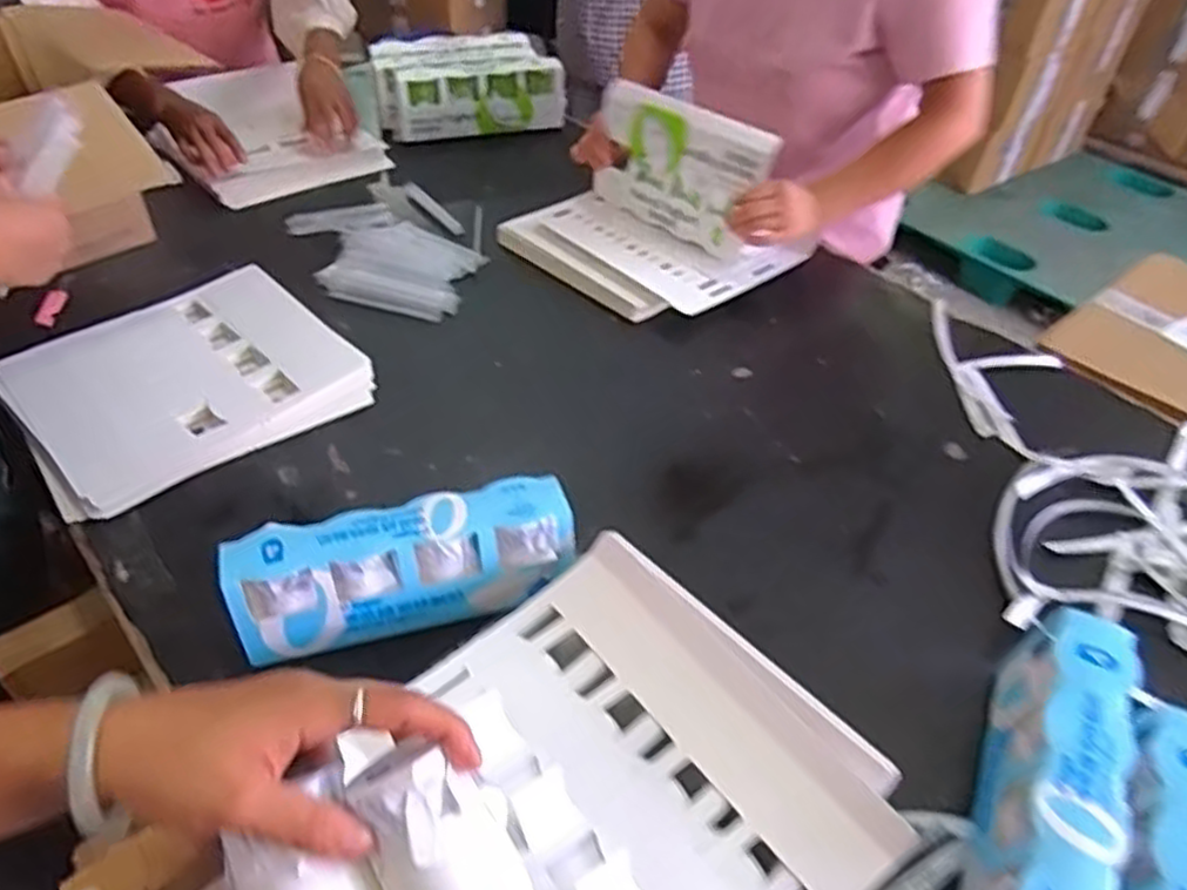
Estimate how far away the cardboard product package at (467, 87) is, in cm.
139.0
